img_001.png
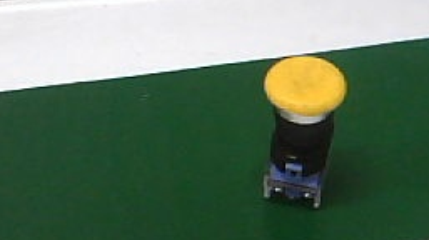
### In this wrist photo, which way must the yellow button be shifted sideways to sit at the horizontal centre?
left

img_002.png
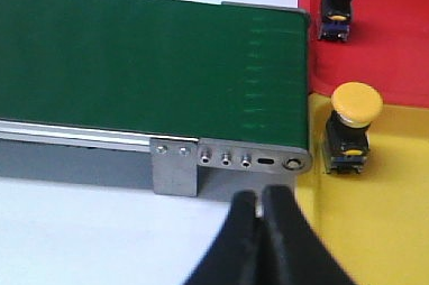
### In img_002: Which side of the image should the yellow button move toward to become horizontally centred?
left

